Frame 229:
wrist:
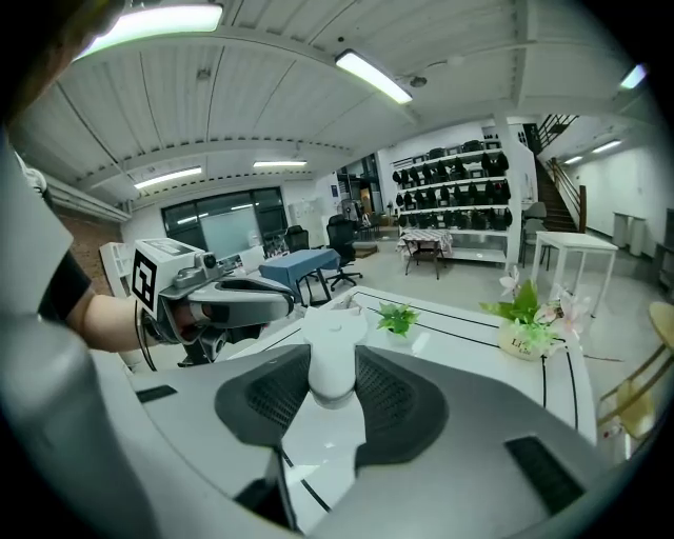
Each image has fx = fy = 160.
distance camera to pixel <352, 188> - 535 centimetres
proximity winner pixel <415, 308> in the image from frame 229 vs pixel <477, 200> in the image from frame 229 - pixel <415, 308> in the image from frame 229
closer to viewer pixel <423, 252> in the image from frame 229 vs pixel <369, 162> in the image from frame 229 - pixel <423, 252> in the image from frame 229
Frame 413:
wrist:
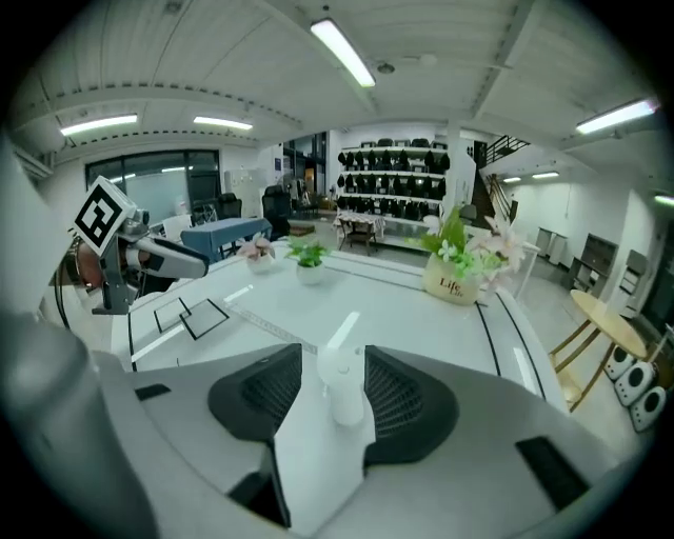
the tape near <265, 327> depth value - 22 centimetres
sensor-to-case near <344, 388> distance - 13 centimetres
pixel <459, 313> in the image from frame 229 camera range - 39 centimetres
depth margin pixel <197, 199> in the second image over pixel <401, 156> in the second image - 109 centimetres
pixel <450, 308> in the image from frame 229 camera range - 43 centimetres
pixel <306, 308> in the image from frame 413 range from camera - 27 centimetres
